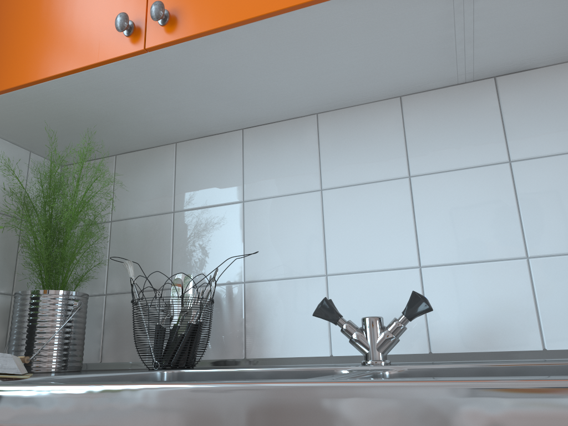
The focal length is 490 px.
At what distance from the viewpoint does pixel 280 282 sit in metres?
1.05

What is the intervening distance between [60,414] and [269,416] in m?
0.17

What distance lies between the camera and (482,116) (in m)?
0.98

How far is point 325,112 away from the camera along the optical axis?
1118 mm

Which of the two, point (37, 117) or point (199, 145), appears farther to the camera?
point (199, 145)

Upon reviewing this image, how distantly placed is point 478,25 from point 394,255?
0.44m

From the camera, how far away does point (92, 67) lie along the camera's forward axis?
929 mm

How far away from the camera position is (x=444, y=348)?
896 millimetres

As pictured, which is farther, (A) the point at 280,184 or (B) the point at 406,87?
(A) the point at 280,184

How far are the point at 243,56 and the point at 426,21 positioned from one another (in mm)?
325

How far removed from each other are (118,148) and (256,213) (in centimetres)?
44

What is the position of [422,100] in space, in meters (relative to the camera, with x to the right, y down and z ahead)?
(0.32, -0.23, 1.04)

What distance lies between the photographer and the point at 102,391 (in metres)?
0.36

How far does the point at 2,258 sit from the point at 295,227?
697 millimetres

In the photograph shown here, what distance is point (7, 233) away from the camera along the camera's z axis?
1182 mm

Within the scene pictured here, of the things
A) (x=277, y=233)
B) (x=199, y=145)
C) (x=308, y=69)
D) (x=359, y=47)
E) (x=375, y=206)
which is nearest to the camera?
(x=359, y=47)

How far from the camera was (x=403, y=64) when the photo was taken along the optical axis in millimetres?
946

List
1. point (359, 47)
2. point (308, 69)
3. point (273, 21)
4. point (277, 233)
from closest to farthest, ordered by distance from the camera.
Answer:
point (273, 21) → point (359, 47) → point (308, 69) → point (277, 233)

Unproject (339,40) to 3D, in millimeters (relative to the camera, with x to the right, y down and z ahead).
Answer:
(123, -295, 868)

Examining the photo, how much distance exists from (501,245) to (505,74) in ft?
1.15

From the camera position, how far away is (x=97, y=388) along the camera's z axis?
0.36 metres

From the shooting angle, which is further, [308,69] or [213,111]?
[213,111]

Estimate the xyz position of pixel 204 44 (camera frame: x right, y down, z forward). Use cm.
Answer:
(-11, -29, 87)
